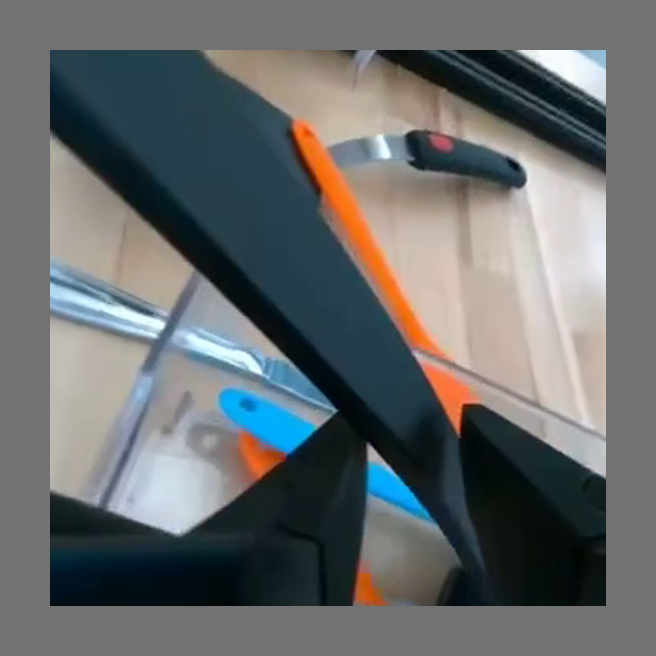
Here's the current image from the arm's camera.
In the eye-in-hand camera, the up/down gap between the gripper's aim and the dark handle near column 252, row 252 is 4 centimeters up.
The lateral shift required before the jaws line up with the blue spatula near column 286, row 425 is 4 centimeters to the left.
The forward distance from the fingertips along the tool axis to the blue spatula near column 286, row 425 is 9 centimeters.
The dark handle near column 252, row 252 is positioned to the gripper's left.
